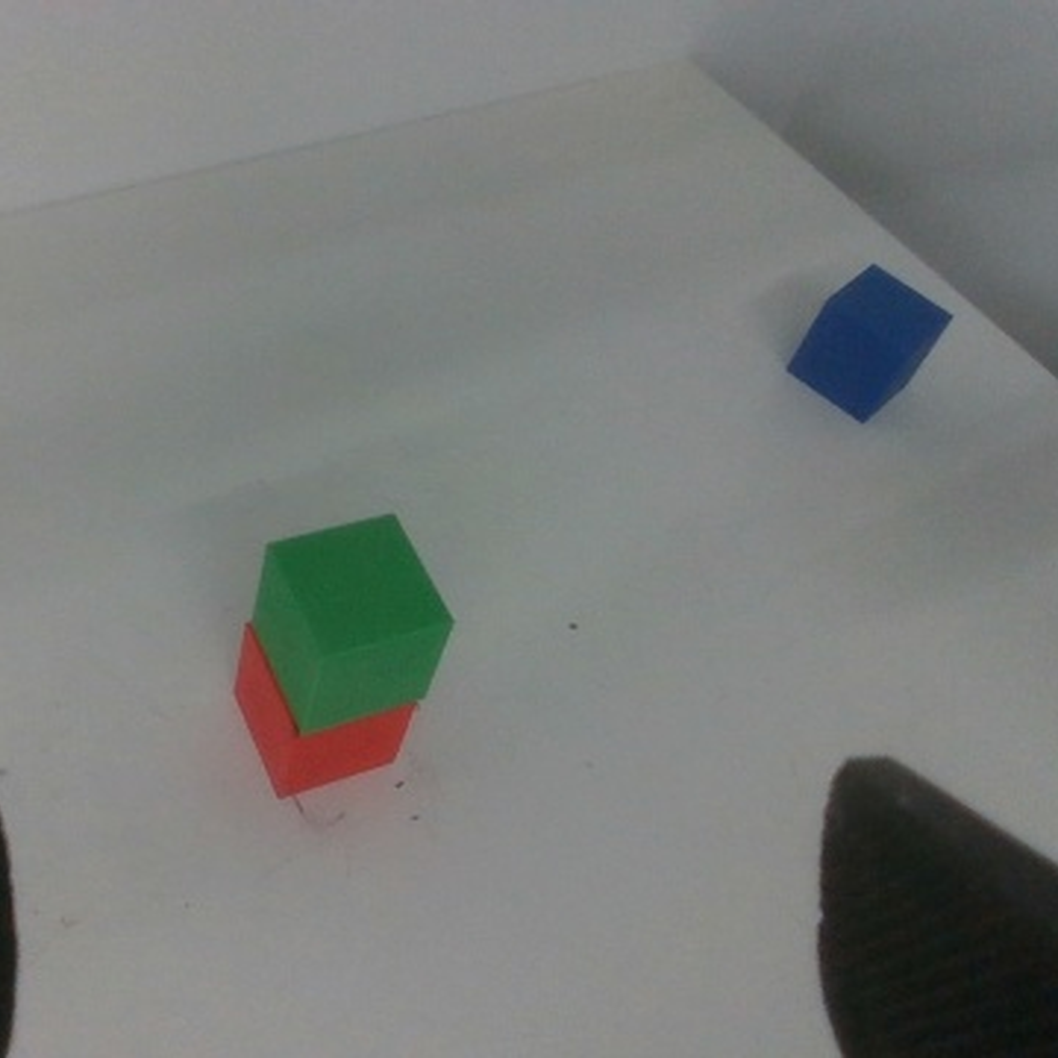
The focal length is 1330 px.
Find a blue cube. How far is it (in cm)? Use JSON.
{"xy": [877, 327], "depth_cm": 66.8}
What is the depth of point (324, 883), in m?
0.497
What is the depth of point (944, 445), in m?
0.723
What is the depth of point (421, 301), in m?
0.727
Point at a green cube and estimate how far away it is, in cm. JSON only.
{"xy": [354, 618], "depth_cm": 44.8}
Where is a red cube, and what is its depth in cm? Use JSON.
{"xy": [315, 759], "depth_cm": 49.8}
